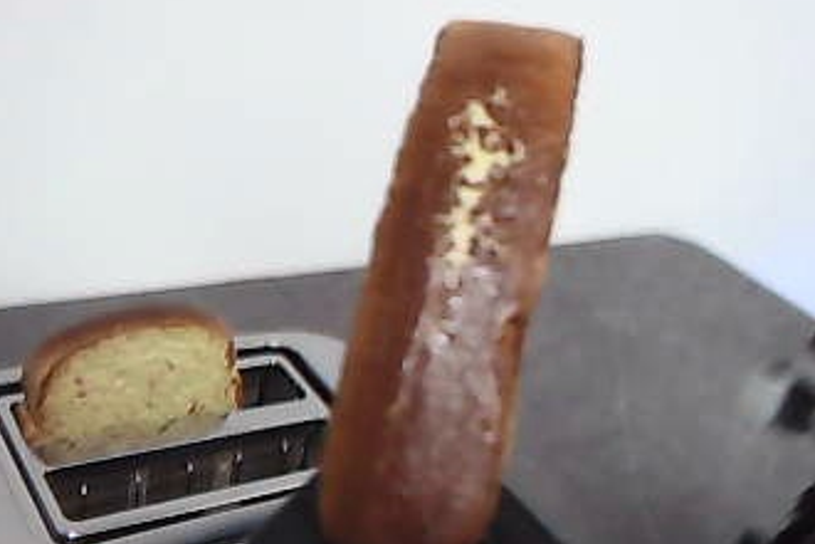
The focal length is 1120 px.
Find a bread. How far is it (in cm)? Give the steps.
Location: (453, 382)
Opposite edges: (333, 420), (508, 449)
Size in the image = sqrt((508 - 333)**2 + (449 - 420)**2) = 177 px
Real size ~ 1.6 cm
Distance from the camera = focal length * real size / size in the image = 1120 * 1.6 / 177 = 10.1 cm
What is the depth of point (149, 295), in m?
1.004
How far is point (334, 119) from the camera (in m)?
1.040
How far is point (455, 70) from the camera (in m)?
0.109
